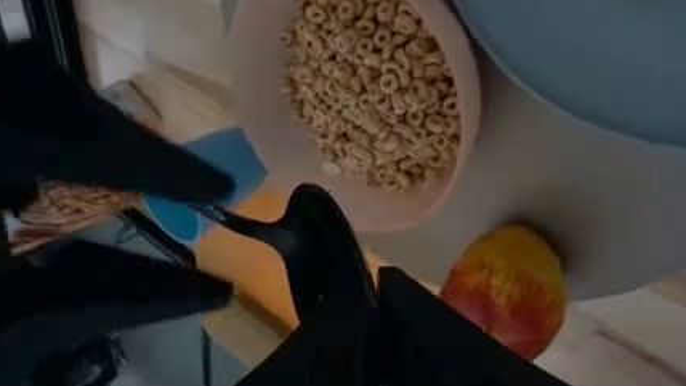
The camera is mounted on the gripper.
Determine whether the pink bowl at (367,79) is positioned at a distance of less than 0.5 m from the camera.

Yes.

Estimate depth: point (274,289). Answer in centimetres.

It's 58.1 cm away.

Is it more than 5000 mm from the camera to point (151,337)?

No.

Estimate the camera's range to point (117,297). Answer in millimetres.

Approximately 159 mm.

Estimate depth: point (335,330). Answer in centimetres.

Looks like 7.4 cm.

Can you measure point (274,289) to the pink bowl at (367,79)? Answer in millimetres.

Just about 344 mm.

